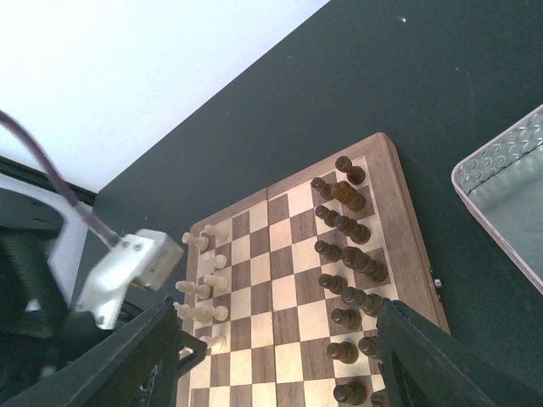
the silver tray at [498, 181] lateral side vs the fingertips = right
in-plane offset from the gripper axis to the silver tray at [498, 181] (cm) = 16.9 right / 2.2 down
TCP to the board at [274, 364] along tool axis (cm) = 13.1
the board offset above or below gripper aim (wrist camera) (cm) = 18.5 down
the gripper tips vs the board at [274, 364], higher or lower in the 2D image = higher
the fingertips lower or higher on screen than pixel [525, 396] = higher
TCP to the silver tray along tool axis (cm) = 16.4
